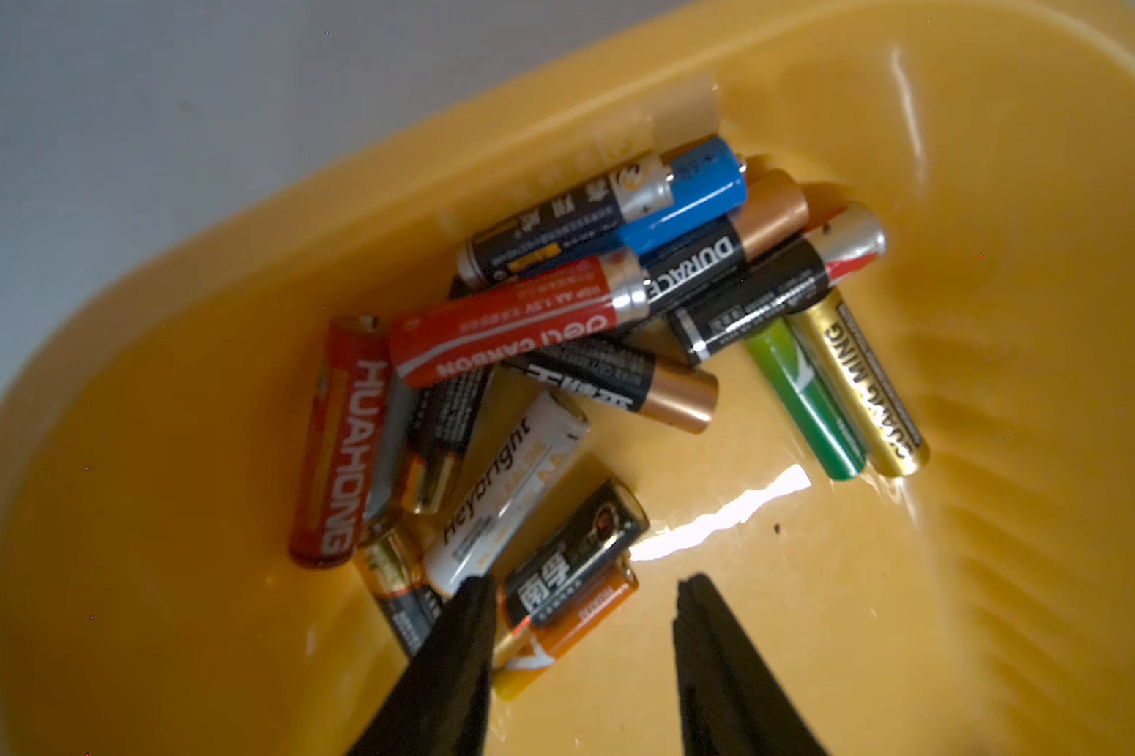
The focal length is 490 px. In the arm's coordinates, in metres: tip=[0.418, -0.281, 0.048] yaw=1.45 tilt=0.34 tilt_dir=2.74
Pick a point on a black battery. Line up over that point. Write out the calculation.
Black battery: pixel (578, 547)
Where the gripper would land: (584, 546)
Error right in the picture ≈ -0.001 m
Error up in the picture ≈ -0.001 m
Picture right, in the arm's axes = (cos(yaw), sin(yaw)) = (cos(1.45), sin(1.45)) = (0.121, 0.993)
Picture up, in the arm's axes = (-sin(yaw), cos(yaw)) = (-0.993, 0.121)
Move = error right · picture right + error up · picture up = -0.001 · (0.121, 0.993) + (-0.001) · (-0.993, 0.121) = (0.001, -0.001) m
New position = tip + move = (0.418, -0.281) + (0.001, -0.001) = (0.419, -0.282) m
Length of the move = √(0.001² + (-0.001)²) = 0.001 m
Already lined up (within 0.02 m)? 0.001 < 0.02, so yes
